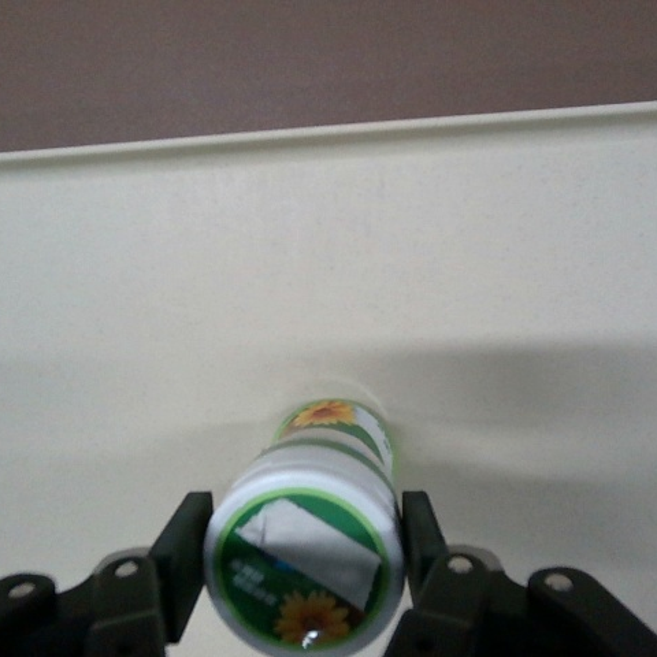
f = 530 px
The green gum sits 0.9 inches from the gripper's fingertips.
